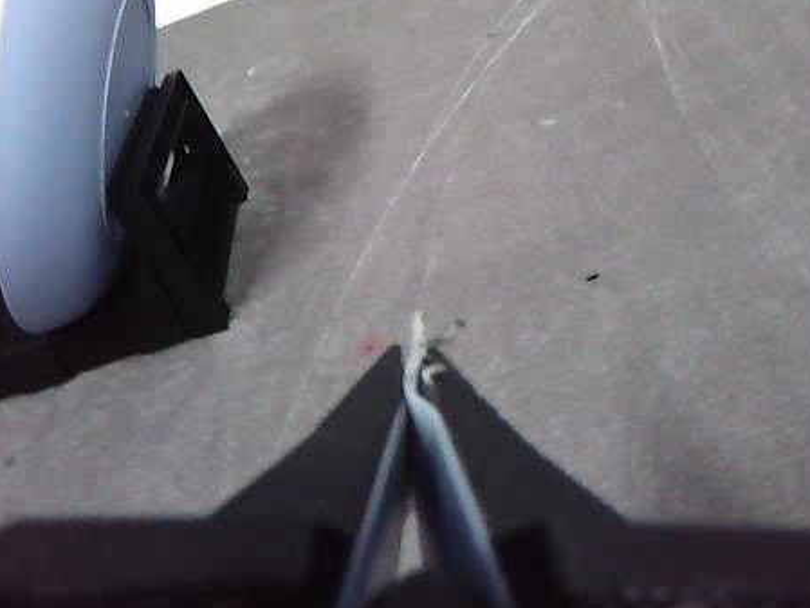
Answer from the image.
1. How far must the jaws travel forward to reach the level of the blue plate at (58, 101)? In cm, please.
Roughly 15.5 cm ahead of the tips.
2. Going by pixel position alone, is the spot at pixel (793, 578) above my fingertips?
No.
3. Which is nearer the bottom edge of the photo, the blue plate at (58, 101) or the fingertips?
The fingertips are closer to the bottom edge than the blue plate at (58, 101).
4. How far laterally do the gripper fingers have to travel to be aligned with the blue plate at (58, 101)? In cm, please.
Maybe 12.0 cm left.
